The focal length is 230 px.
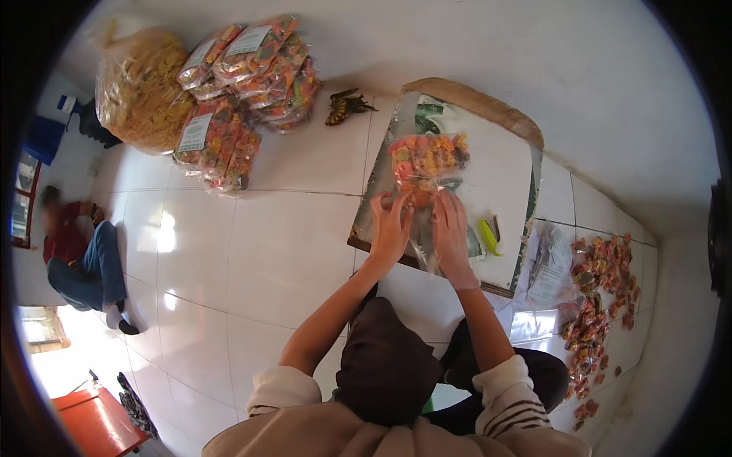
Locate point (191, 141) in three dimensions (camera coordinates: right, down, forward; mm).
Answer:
(-445, -240, 423)

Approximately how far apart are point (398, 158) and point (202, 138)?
47.6 cm

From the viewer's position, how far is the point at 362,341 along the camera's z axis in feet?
0.895

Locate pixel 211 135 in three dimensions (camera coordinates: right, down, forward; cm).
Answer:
(-39.0, -25.2, 43.9)

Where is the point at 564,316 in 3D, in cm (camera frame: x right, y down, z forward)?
(66.8, 27.1, 55.4)

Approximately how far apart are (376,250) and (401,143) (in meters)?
0.212

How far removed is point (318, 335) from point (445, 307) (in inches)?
16.66

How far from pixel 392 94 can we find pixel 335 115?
8.05 inches

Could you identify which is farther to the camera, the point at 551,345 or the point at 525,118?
the point at 551,345

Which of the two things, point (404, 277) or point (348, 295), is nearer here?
point (348, 295)

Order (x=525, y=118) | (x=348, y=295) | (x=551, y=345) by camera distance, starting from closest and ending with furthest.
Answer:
1. (x=348, y=295)
2. (x=525, y=118)
3. (x=551, y=345)

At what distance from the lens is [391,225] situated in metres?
0.408

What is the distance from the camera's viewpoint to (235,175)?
574mm

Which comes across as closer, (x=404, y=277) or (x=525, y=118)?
(x=525, y=118)

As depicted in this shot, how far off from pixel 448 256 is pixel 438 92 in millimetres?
381

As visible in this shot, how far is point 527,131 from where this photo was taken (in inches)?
17.02

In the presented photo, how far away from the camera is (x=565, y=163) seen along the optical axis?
24.84 inches

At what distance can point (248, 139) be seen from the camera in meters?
0.612

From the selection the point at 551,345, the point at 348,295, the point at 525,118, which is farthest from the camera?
the point at 551,345

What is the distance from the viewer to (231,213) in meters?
1.371

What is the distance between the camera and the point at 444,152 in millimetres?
425

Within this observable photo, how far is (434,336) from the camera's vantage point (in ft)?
2.012

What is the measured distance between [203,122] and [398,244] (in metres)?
0.558
